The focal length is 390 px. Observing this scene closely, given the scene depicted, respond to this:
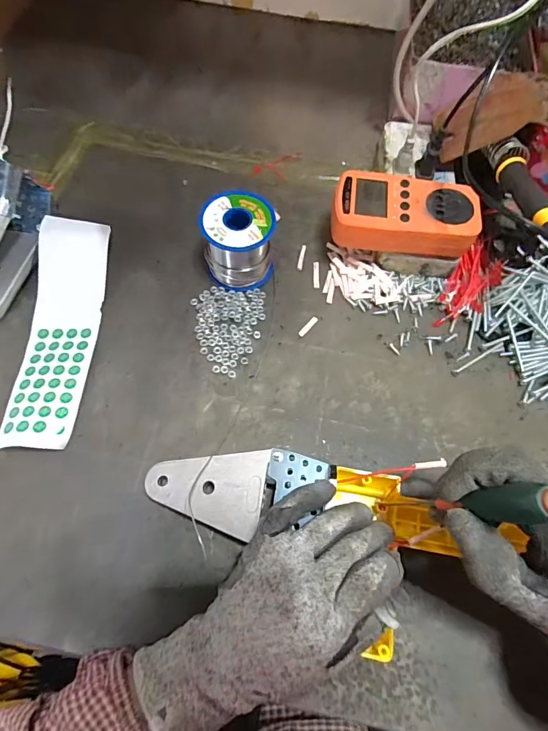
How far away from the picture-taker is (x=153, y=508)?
301mm

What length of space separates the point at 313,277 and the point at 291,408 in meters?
0.136

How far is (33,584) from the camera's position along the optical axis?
0.281 meters

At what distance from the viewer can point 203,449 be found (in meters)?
0.325

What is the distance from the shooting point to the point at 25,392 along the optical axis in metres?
0.327

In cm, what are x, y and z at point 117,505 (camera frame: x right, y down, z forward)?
(-12.0, 10.7, 30.2)

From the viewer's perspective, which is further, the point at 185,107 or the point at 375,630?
the point at 185,107

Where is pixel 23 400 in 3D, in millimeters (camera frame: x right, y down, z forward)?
(-205, 29, 323)

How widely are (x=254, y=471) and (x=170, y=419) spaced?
0.292ft

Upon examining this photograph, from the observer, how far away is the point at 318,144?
0.475m

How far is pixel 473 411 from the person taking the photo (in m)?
0.351

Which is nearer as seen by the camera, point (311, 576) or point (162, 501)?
point (311, 576)

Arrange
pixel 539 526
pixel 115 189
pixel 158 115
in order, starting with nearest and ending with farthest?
1. pixel 539 526
2. pixel 115 189
3. pixel 158 115

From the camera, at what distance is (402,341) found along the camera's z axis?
1.213 feet

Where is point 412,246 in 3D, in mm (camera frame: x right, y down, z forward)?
(124, -107, 355)

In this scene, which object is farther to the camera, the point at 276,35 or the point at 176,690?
the point at 276,35

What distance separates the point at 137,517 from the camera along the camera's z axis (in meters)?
0.300

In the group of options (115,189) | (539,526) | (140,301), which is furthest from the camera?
(115,189)

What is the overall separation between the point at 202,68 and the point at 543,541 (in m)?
0.635

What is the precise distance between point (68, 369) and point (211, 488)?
16.3 centimetres

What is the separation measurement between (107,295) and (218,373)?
5.17 inches

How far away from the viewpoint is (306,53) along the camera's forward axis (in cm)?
54.6

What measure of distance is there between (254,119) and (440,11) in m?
0.272
